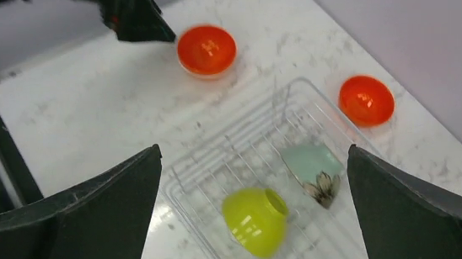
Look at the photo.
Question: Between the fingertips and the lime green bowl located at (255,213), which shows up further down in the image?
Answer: the lime green bowl located at (255,213)

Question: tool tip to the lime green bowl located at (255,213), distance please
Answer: 33.3 centimeters

